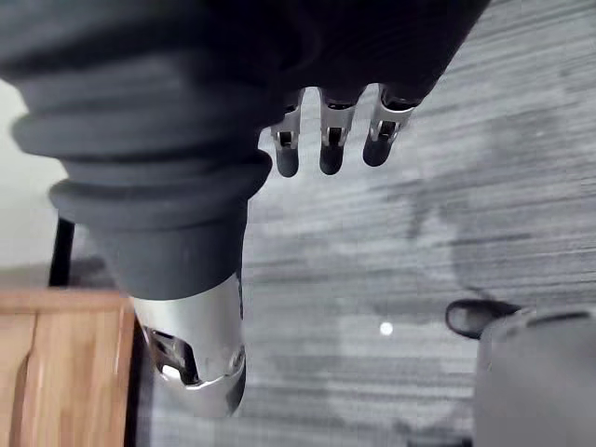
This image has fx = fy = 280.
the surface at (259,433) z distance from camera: 60.8 centimetres
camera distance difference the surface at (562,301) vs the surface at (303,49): 42.0 centimetres
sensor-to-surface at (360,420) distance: 55.0 centimetres
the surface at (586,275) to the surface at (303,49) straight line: 67.1 centimetres
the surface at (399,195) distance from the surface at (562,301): 33.5 centimetres
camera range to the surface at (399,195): 60.4 centimetres
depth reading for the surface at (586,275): 48.1 centimetres
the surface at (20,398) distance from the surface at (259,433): 44.2 centimetres
